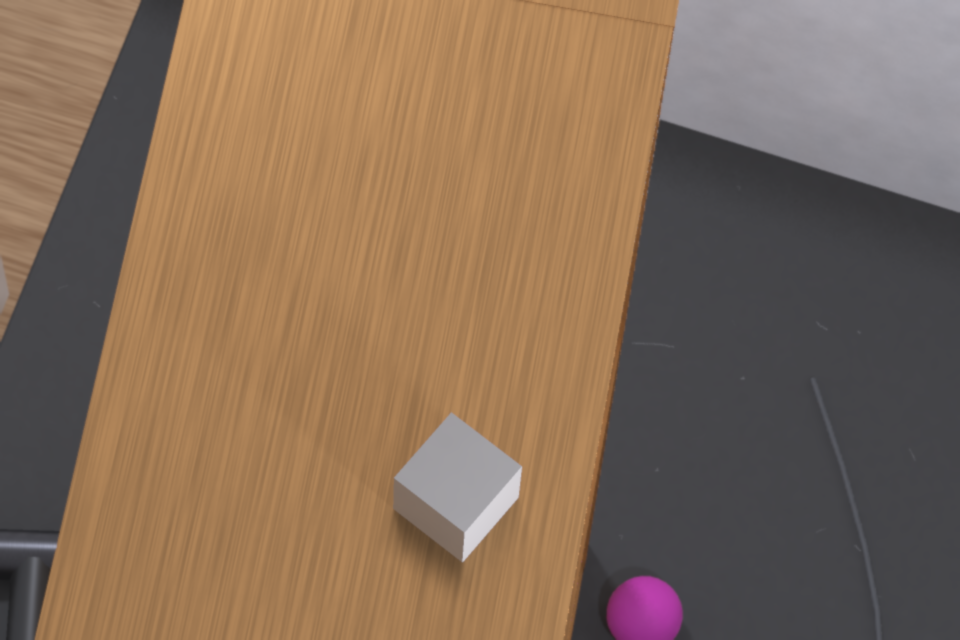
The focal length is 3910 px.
distance from the cube located at <456, 487> to pixel <648, 615> (m)? Roughly is fine.
Answer:
0.7 metres
From the camera's viewpoint, is pixel <446, 368> closer in than the ball located at <644, 610>?
Answer:
Yes
As seen in the photo, which lies farther from the camera: the cube located at <456, 487> or pixel <625, 616>?
Answer:
Pixel <625, 616>
Pixel <8, 607> is it farther from camera than pixel <432, 502>?
Answer:
Yes
which one closer to camera, pixel <374, 591> or pixel <648, 615>?
Answer:
Pixel <374, 591>
How far into the scene is pixel <521, 484>, counting from the camera (m)? Roughly is fine.
Answer:
1.4 metres
